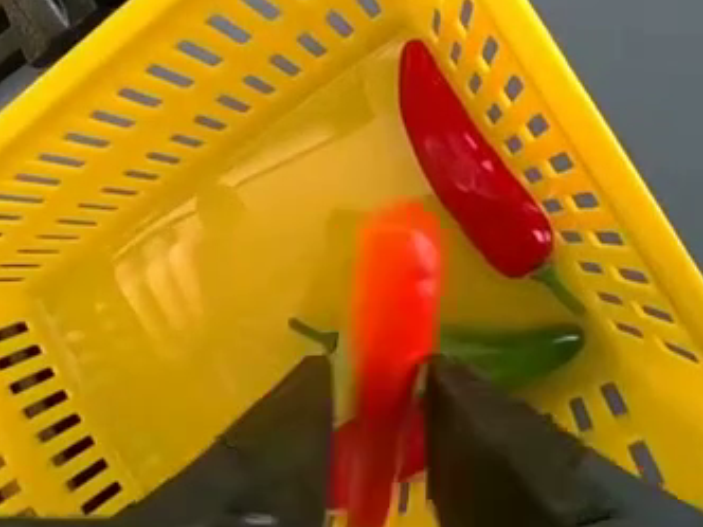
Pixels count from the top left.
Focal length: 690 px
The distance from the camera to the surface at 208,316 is 0.171m.
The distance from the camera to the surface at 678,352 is 0.105m.
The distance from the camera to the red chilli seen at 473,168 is 0.142m.
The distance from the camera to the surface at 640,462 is 0.126m.
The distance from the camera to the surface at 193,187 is 0.166m.
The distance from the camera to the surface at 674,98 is 0.142m.
